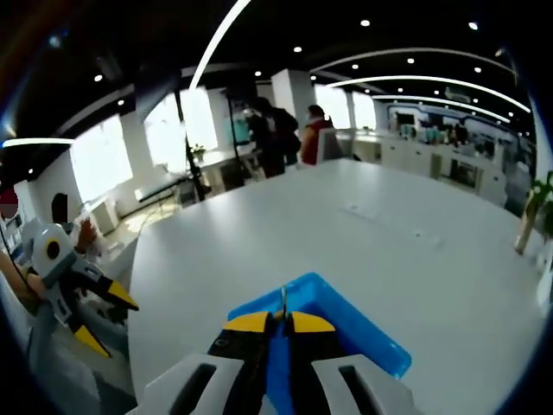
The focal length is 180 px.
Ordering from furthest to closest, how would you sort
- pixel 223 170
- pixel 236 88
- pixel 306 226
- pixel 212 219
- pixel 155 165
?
pixel 155 165
pixel 223 170
pixel 236 88
pixel 212 219
pixel 306 226

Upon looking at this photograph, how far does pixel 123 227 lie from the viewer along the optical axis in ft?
8.597

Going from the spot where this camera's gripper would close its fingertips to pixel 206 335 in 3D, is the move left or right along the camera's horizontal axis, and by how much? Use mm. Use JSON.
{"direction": "left", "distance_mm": 108}

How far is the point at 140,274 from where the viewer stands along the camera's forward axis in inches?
13.36

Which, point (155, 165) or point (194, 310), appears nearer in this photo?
point (194, 310)

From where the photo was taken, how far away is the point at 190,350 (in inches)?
7.37

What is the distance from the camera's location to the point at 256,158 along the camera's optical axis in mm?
2210

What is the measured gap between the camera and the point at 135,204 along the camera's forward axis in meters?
3.204

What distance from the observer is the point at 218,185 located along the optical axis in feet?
9.290

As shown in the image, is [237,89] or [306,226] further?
[237,89]

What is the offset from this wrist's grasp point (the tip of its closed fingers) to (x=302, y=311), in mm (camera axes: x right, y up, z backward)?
(30, -64, -108)

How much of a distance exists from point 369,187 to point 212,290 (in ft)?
2.014

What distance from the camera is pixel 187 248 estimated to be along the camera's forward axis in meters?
0.421

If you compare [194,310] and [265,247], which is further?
[265,247]

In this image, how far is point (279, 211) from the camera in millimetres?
532

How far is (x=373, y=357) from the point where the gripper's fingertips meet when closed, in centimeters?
14.2

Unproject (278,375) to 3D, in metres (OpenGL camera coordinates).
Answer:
(0.000, -0.175, -0.154)

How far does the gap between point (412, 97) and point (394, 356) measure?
6481mm

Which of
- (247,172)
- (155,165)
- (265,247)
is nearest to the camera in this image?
(265,247)

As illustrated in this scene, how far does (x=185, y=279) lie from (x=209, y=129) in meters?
4.171

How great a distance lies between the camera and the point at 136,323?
0.216 metres

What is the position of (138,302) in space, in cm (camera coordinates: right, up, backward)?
(-28.3, -16.2, -26.3)

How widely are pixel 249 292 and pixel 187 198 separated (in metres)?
2.185

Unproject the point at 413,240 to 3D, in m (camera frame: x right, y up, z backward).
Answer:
(0.295, -0.041, -0.321)

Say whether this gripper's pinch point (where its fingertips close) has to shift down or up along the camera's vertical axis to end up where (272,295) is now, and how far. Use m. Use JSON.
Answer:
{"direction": "down", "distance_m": 0.027}

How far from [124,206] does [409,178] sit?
4.747 m

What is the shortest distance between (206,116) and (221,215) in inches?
156.28
